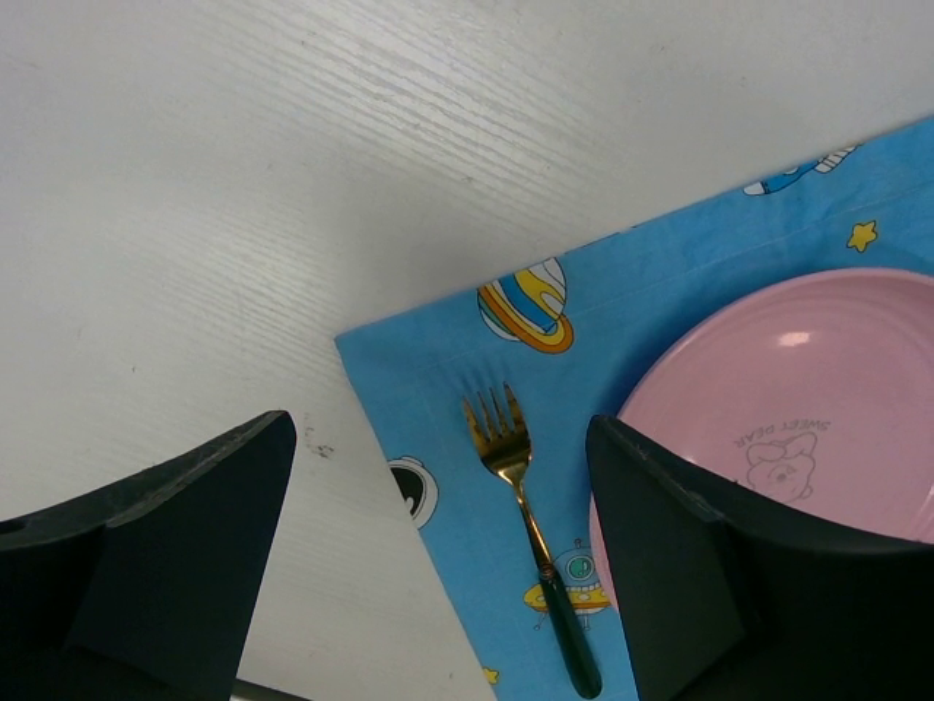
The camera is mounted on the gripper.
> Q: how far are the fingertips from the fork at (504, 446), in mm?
108 millimetres.
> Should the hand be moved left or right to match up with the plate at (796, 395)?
Right.
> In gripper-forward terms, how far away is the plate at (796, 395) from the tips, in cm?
6.6 centimetres.
